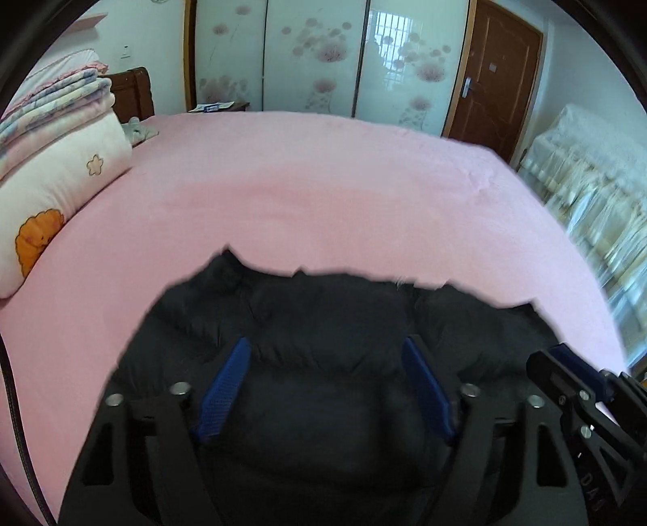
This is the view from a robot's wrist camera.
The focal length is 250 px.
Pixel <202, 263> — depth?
Roughly 278 millimetres from the viewpoint.
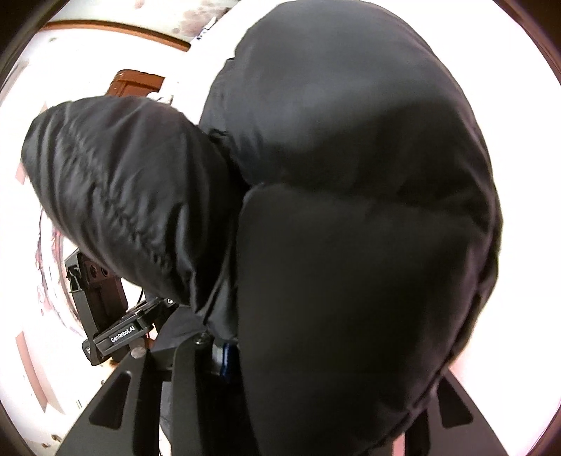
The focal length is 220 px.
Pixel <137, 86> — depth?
Roughly 1253 millimetres from the viewpoint.
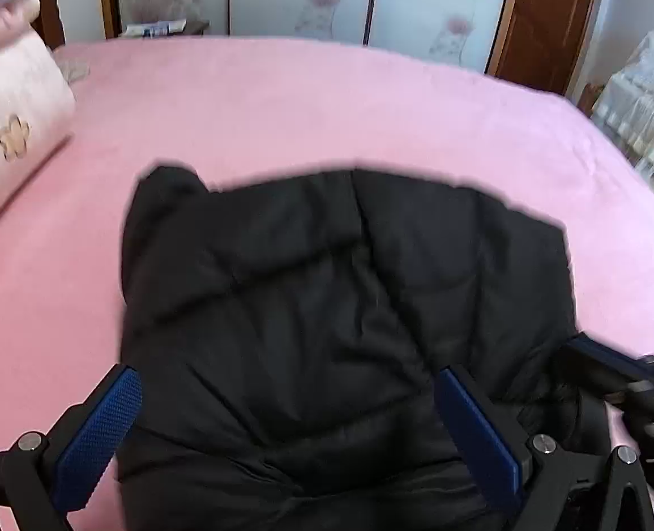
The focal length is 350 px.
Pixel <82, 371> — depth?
Roughly 254 millimetres from the viewpoint.
